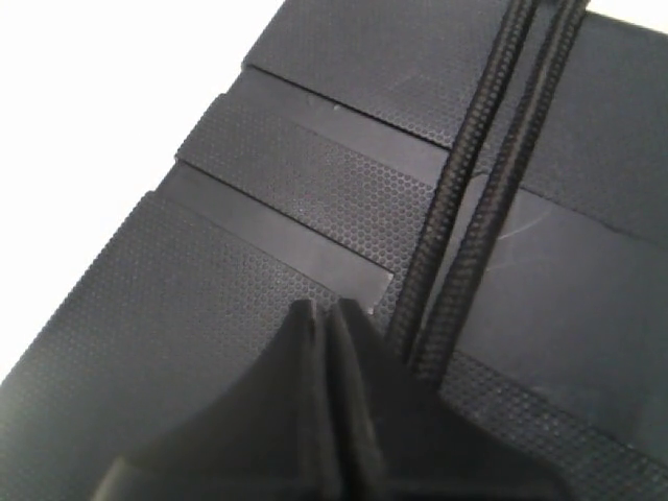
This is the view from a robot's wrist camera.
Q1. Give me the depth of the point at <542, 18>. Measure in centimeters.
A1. 18.3 centimetres.

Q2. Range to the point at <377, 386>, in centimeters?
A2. 7.9 centimetres.

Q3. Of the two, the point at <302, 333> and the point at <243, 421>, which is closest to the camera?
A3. The point at <243, 421>.

